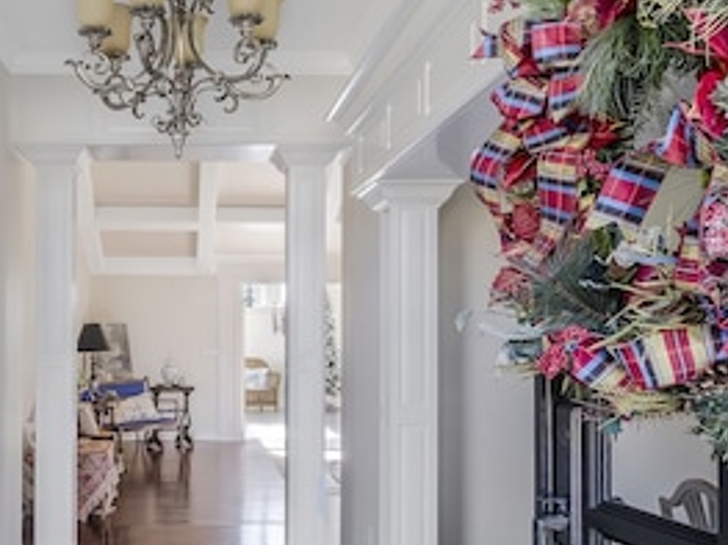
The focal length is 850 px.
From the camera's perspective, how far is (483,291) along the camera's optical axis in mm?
4626

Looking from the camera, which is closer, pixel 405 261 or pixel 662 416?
pixel 662 416

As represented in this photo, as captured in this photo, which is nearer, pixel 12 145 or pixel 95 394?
pixel 12 145

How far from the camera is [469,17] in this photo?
2.69m

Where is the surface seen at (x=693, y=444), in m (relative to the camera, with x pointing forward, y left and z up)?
(1.32, -0.44, -0.24)

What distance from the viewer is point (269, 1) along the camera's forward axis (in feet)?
9.30

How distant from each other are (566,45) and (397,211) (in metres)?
2.78

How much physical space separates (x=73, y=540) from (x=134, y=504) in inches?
86.9

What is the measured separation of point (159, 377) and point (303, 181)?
21.4ft

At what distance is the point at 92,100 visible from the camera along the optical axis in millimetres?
4441

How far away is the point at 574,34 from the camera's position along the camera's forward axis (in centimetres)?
118

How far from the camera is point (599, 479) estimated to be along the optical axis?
1464 mm

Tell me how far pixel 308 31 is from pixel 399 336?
1507 mm

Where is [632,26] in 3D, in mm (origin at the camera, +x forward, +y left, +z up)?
(1132, -304, 291)

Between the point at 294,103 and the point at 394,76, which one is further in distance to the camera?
the point at 294,103

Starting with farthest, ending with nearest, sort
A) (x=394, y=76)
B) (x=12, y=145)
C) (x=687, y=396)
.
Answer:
(x=12, y=145)
(x=394, y=76)
(x=687, y=396)

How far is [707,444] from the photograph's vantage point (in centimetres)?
118

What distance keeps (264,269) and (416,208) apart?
7.28 meters

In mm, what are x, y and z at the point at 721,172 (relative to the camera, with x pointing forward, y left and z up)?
(995, -354, 100)

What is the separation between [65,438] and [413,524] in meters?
2.00

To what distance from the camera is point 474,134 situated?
303cm

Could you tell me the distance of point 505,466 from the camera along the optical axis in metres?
4.61

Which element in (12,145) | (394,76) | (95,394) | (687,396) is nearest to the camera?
(687,396)
